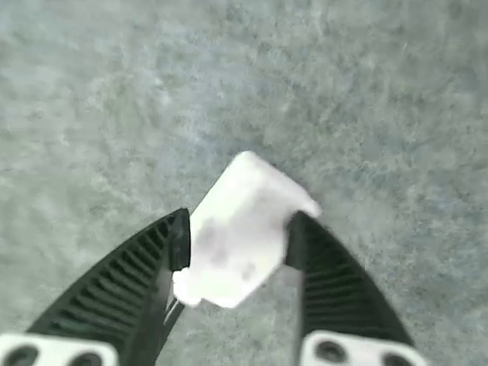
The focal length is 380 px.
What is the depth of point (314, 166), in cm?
14.1
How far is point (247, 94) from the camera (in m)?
0.138
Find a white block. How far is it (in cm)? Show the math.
Position in the image: (236, 242)
Edges: (185, 304), (285, 175)
Apparent span = √((285 − 185)² + (304 − 175)²) = 163 px
Physical span ≈ 6.5 cm
Depth = focal length × physical span ÷ apparent span = 380 × 6.5 ÷ 163 = 15.2 cm
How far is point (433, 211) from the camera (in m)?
0.140
